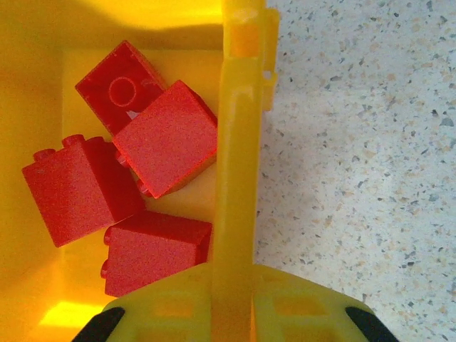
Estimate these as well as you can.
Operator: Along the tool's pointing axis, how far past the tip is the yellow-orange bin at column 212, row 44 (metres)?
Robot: Approx. 0.072 m.
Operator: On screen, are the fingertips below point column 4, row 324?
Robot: No.
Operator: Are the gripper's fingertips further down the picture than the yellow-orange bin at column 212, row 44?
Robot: Yes.
